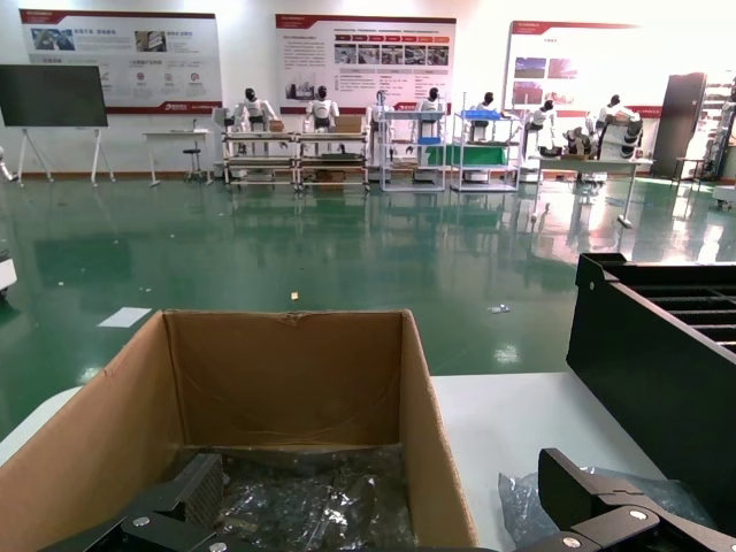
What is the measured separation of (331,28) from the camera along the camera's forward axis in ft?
22.154

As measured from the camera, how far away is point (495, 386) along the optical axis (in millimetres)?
597

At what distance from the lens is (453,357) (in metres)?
2.332

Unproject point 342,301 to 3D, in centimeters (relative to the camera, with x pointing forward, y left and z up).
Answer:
(299.3, 15.1, -18.3)

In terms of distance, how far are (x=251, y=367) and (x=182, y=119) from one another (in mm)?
7264

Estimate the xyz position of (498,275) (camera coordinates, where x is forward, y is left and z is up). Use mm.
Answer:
(3479, -1029, -10)

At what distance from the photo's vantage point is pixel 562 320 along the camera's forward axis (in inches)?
107.60

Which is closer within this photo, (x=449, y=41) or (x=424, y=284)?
(x=424, y=284)

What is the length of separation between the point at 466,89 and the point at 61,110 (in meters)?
5.712

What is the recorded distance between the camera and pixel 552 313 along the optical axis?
2824 millimetres

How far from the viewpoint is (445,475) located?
255 millimetres

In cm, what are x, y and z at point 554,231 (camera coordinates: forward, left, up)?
(463.8, -195.8, 43.7)

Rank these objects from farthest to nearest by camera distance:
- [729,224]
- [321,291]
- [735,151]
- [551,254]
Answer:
[735,151]
[729,224]
[551,254]
[321,291]

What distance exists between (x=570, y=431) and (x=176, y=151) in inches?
292.40

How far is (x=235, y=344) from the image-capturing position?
44.2 centimetres

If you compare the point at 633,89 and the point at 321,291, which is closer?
the point at 321,291

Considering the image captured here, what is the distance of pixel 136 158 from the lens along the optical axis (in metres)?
6.832

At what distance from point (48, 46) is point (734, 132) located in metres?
9.590

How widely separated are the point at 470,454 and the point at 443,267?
10.564 feet

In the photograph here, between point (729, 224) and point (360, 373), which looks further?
point (729, 224)

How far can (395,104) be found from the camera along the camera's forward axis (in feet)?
23.426

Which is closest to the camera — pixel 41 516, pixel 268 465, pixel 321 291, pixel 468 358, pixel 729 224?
pixel 41 516

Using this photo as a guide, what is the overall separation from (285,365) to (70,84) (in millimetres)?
6788
